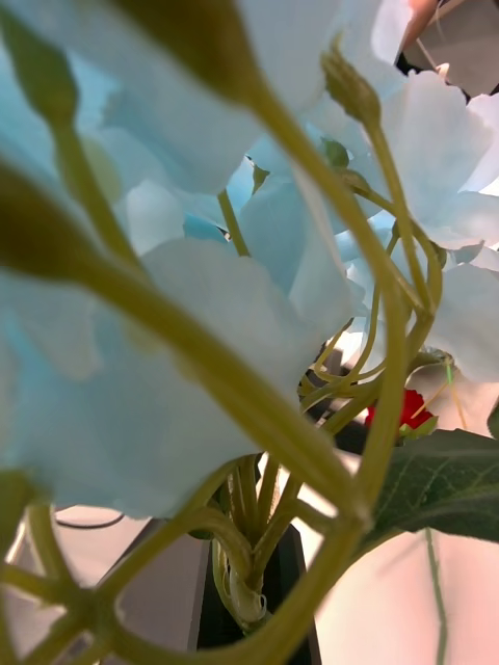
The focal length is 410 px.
1. i need the depth for the spot at pixel (393,623)
39.5cm
2. Work out how far the spot at pixel (426,418) is from the camera's viewpoint.
48.3cm
3. I need the actual distance from the spot at pixel (360,575) to the spot at pixel (425,605), not the on-screen one.
8.6cm
